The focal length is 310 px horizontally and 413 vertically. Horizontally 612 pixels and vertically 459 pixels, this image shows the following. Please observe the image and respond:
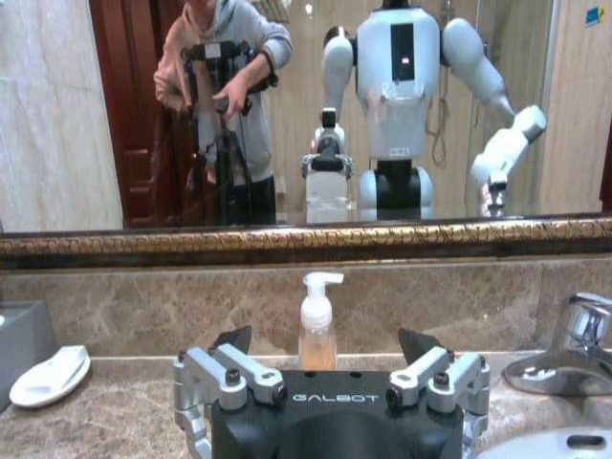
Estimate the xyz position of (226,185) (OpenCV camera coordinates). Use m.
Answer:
(-0.398, -0.164, 1.451)

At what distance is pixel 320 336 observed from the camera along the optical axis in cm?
39.1

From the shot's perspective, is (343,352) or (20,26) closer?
(343,352)

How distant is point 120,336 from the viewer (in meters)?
0.531

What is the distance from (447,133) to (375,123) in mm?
1872

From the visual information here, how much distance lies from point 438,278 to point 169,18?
5.678 feet

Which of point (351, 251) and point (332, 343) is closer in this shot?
point (332, 343)

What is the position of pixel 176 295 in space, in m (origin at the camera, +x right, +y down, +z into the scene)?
(-0.224, 0.081, 0.512)

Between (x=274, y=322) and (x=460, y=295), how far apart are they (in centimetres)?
30.0

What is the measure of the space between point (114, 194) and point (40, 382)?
27.75 inches

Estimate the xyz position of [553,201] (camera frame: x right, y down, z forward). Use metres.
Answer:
(1.449, -0.133, 1.825)

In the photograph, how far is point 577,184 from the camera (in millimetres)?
1670

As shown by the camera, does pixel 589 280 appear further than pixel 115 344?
No

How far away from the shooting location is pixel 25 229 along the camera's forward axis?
0.759 meters

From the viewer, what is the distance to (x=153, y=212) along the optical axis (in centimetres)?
174.0

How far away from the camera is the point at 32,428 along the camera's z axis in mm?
424

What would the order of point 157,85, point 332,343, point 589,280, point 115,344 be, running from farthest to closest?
point 157,85 > point 115,344 > point 589,280 > point 332,343

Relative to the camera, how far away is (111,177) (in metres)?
1.050

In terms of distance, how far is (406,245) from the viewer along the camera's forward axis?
472 mm

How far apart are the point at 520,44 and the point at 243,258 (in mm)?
2453

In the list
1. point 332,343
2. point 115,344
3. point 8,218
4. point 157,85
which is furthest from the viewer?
point 157,85

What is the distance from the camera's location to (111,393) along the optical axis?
0.471 meters

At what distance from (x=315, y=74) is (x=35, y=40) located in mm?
1985
